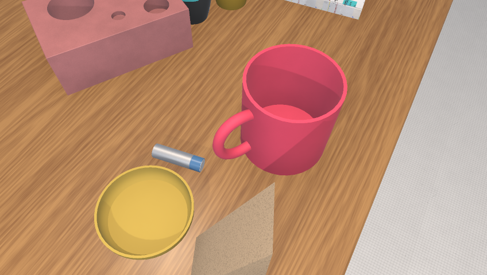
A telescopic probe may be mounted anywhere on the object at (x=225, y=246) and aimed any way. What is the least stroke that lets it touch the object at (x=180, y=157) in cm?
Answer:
6.1 centimetres
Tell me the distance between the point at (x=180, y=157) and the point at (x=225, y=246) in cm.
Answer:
11.8 centimetres
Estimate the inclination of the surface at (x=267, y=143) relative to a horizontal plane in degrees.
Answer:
90 deg
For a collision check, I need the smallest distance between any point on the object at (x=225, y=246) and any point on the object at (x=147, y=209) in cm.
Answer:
1.0 centimetres
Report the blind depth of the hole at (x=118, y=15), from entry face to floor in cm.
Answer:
0.5 centimetres
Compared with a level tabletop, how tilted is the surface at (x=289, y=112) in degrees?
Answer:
0 deg
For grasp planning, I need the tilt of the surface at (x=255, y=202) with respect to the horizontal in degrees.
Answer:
65 deg
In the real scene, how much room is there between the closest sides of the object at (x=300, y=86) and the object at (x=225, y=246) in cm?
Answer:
6.1 centimetres
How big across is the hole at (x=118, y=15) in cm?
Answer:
1.5 centimetres
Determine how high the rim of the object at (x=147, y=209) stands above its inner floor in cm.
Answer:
1.5 centimetres
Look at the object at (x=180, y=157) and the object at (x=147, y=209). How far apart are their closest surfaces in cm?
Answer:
1.4 centimetres
